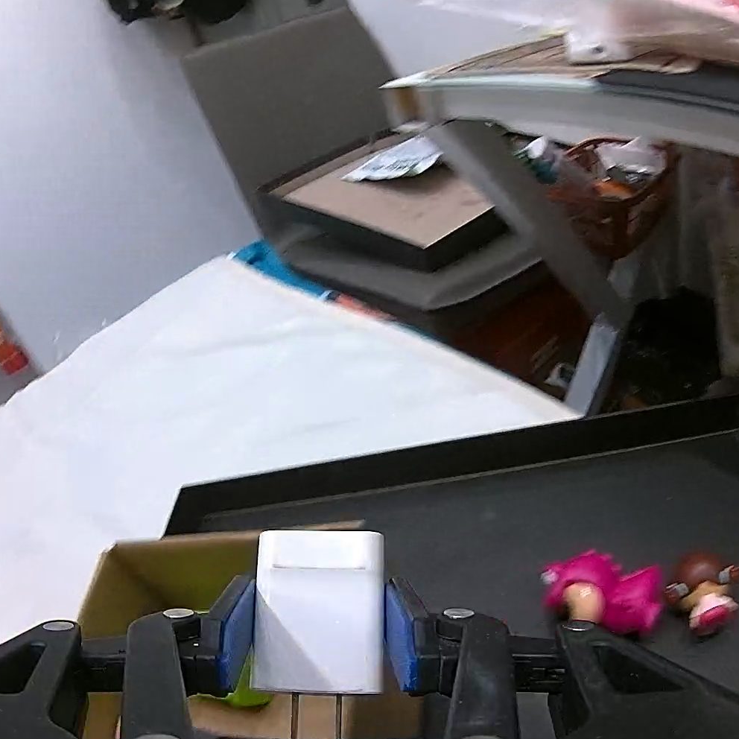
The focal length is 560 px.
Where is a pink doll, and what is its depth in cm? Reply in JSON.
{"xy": [588, 587], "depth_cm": 24.8}
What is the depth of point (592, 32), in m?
0.246
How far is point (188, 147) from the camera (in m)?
1.505
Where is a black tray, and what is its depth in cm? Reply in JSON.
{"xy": [472, 516], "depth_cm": 33.8}
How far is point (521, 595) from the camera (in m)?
0.290
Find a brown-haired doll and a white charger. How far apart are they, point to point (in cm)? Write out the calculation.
Brown-haired doll: pixel (699, 583), depth ≈ 22.9 cm
White charger: pixel (319, 583), depth ≈ 12.4 cm
Gap in the image plane ≈ 19.6 cm
Depth gap = 22.9 − 12.4 = 10.5 cm
Total distance = √(gap in the image plane² + depth gap²) = √(19.6² + 10.5²) = 22.2 cm
